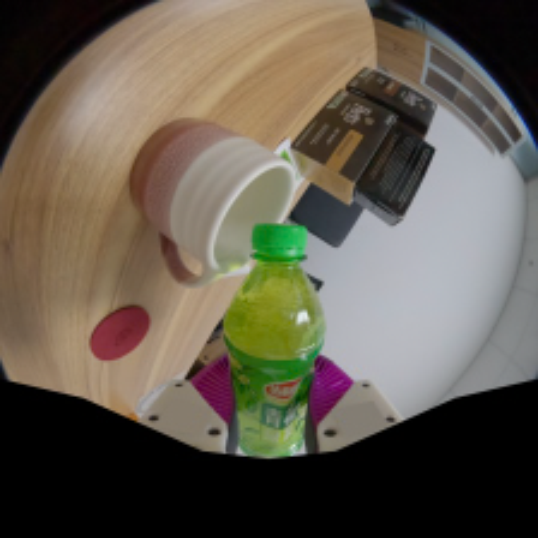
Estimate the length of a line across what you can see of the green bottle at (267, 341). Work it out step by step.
Real span: about 4.5 cm
Endpoints: (226, 341), (323, 341)
Span in the image = 323 - 226 = 97 px
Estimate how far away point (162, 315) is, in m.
0.241
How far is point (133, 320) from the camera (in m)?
0.188
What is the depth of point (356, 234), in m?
1.375
